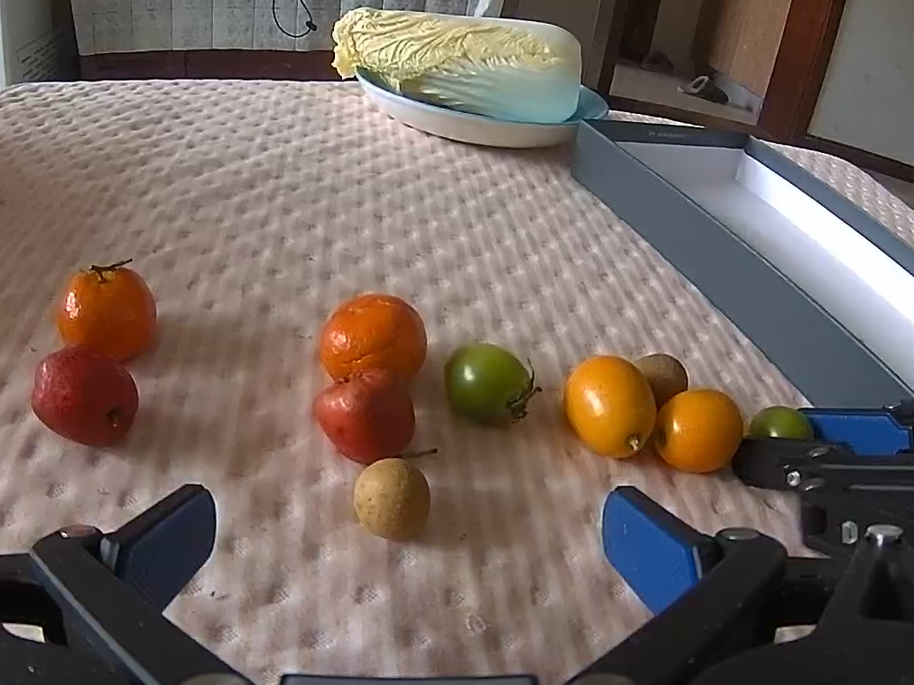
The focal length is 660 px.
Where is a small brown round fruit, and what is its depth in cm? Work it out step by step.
Pixel: (392, 498)
Opposite edges: (392, 458), (392, 540)
Size in pixels = 540 − 458 = 82 px
Actual size ≈ 2.5 cm
Depth = focal length × actual size / size in pixels = 660 × 2.5 / 82 = 20.1 cm
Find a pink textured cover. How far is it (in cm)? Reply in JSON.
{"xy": [324, 202], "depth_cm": 36.8}
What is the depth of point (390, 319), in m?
0.235
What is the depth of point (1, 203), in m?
0.330
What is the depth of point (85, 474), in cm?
19.6
